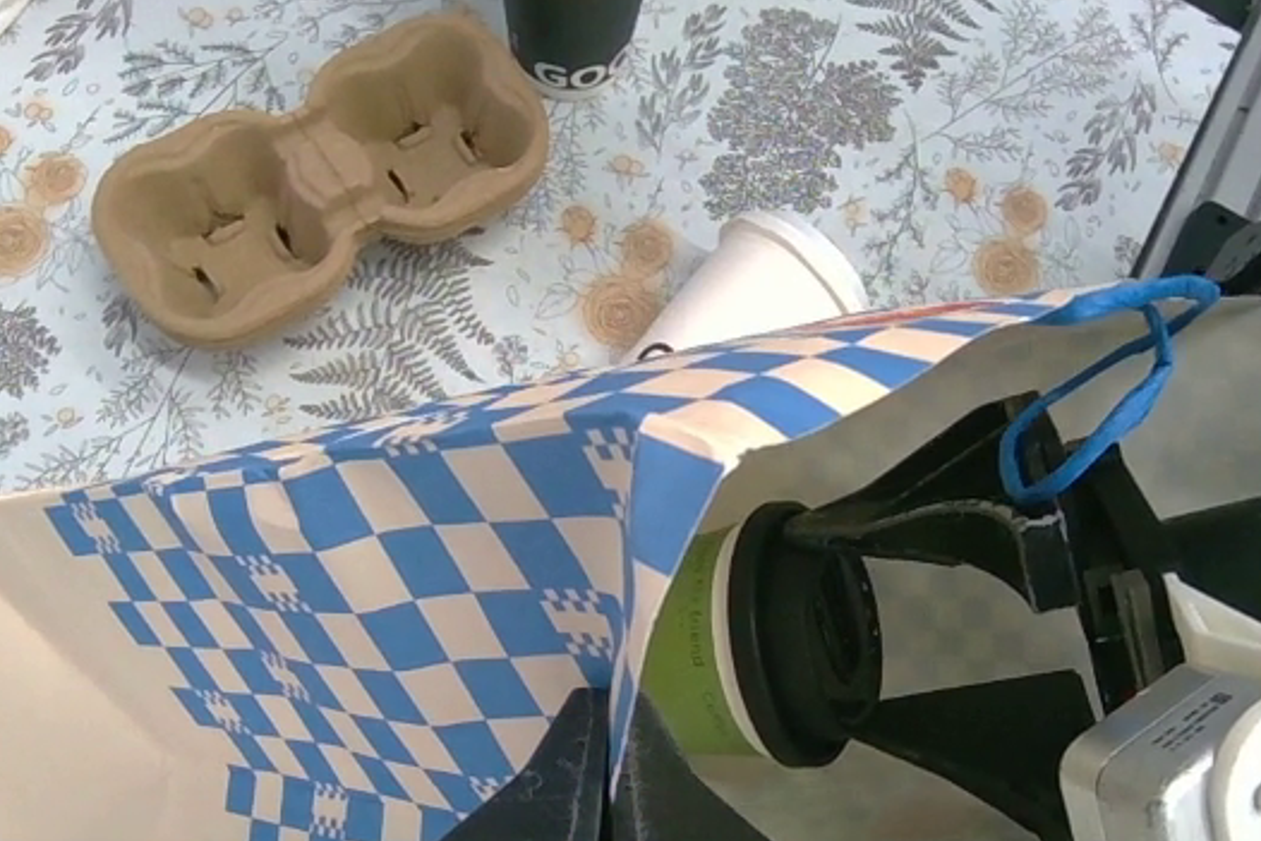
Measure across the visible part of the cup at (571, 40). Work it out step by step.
Physical size: about 6.3 cm
Edges: (509, 40), (629, 40)
Size in the image = 629 - 509 = 120 px
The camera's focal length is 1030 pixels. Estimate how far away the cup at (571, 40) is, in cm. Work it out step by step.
Depth = focal length * physical size / size in the image = 1030 * 6.3 / 120 = 54.1 cm
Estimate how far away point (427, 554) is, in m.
0.172
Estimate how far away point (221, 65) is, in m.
0.555
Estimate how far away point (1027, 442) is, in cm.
26.6
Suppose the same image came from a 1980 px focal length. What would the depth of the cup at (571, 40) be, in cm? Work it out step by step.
Depth = focal length * physical size / size in the image = 1980 * 6.3 / 120 = 104.0 cm
